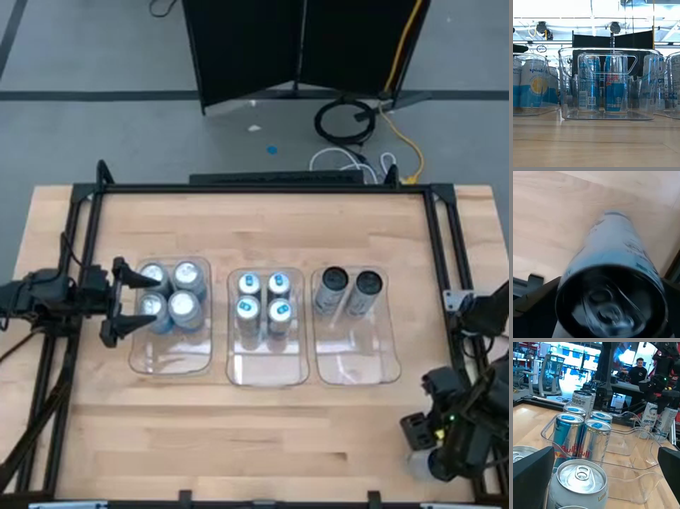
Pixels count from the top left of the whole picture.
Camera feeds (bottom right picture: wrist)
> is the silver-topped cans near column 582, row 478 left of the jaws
Yes
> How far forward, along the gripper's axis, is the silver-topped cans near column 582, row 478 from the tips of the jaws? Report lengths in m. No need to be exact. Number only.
0.04
